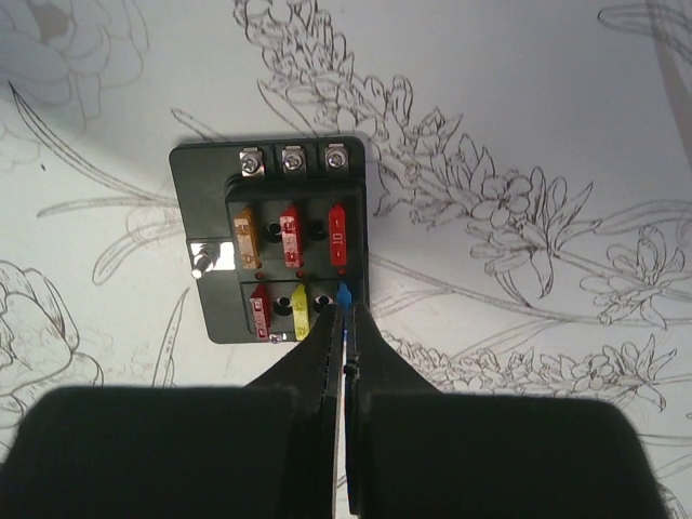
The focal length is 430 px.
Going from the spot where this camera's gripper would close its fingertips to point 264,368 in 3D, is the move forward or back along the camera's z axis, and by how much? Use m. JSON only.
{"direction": "forward", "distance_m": 0.050}

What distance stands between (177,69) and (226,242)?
6.3 centimetres

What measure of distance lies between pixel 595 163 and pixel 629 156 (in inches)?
0.49

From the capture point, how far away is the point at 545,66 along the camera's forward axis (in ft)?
0.468

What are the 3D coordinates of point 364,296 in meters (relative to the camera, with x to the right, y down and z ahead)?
(0.006, 0.014, 0.165)

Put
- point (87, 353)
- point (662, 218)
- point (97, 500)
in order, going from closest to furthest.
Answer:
point (97, 500) < point (662, 218) < point (87, 353)

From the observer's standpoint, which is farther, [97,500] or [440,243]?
[440,243]

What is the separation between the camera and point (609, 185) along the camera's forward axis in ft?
0.525

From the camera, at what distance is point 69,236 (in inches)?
6.73

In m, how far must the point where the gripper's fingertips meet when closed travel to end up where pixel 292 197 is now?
0.042

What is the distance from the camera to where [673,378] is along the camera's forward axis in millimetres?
200

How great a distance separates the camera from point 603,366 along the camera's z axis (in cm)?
19.7

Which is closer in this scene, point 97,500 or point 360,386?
point 97,500

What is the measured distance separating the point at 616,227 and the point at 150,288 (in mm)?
193

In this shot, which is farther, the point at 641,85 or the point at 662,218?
the point at 662,218

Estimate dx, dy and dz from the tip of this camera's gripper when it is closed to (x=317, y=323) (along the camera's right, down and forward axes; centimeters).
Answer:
(-0.3, -0.1, -3.1)

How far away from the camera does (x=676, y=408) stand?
20.9 centimetres

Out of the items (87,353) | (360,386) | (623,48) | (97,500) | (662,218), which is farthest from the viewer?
(87,353)

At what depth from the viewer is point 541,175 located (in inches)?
6.26

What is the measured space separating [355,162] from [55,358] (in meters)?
0.168

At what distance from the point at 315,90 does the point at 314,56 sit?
0.035 feet

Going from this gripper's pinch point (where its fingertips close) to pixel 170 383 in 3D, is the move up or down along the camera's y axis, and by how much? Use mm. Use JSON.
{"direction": "down", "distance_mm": 40}

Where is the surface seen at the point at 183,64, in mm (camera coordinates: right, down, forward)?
(-56, -67, 143)

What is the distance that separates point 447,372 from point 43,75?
7.82 inches

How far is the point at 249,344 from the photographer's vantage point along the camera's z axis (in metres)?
0.193

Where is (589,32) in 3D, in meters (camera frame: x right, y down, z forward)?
(0.079, -0.075, 0.138)

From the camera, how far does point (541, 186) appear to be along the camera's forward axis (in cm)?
16.1
